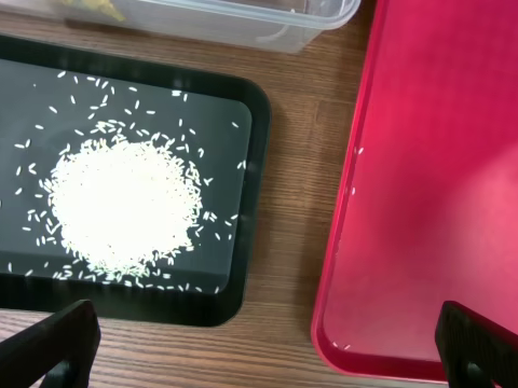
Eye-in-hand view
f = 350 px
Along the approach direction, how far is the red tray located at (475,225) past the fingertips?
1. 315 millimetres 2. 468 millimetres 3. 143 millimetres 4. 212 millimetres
4. 212 millimetres
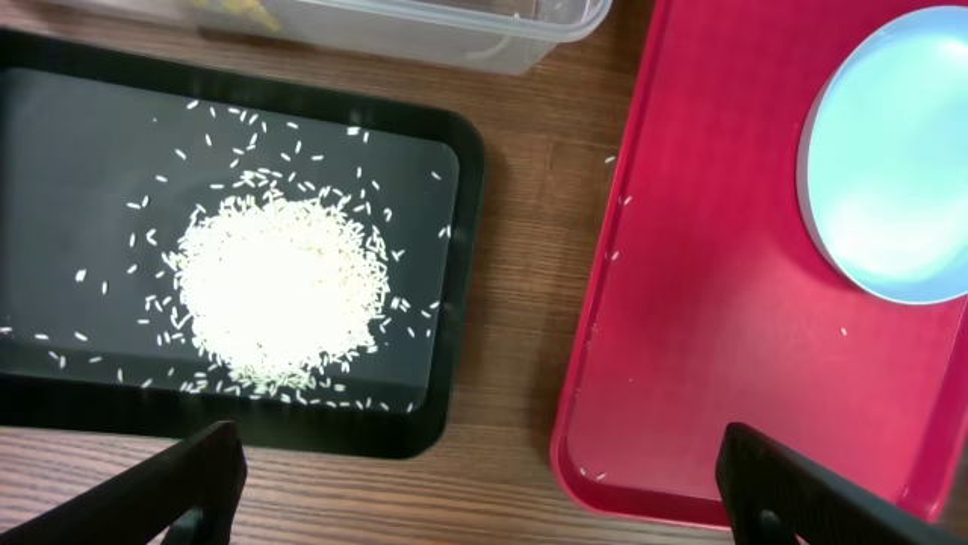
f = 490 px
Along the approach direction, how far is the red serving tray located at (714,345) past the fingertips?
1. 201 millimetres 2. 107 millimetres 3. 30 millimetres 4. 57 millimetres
1. 201 millimetres
